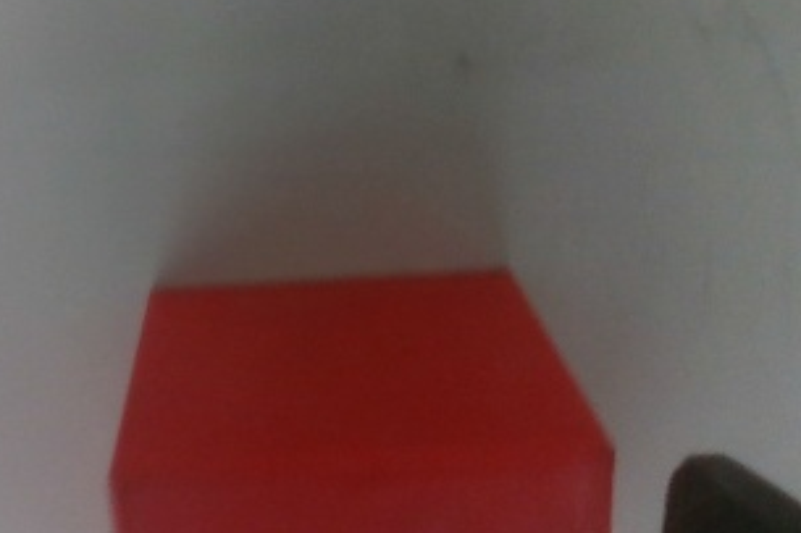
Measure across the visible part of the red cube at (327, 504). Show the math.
Physical size ≈ 5.0 cm
Opposite edges: (116, 504), (607, 504)
Size in the image = 607 - 116 = 491 px
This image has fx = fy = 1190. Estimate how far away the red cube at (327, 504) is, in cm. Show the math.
Depth = focal length × physical size / size in the image = 1190 × 5.0 / 491 = 12.1 cm
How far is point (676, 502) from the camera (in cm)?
11.5
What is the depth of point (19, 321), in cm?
16.6
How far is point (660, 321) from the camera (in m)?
0.168
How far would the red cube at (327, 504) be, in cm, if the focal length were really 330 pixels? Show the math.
Depth = focal length × physical size / size in the image = 330 × 5.0 / 491 = 3.4 cm
